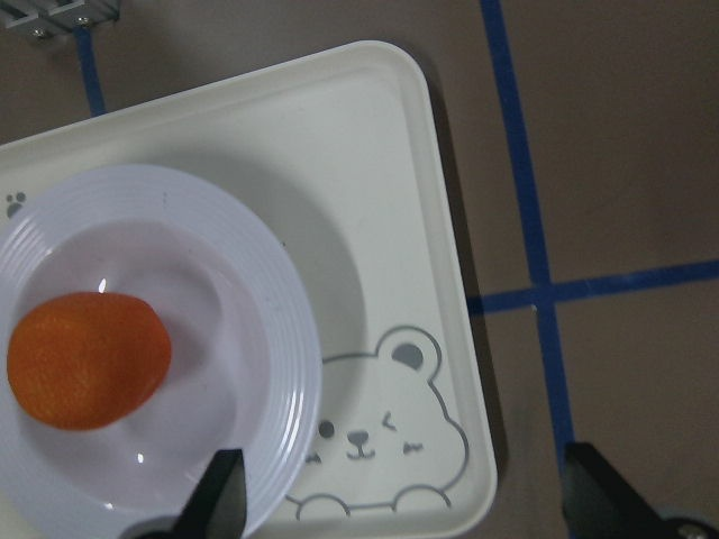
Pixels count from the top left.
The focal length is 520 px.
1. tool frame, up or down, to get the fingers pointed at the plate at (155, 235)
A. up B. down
A
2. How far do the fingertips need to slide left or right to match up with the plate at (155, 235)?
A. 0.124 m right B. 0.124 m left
B
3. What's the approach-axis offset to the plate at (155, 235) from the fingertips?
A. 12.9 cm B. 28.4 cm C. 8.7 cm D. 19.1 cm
A
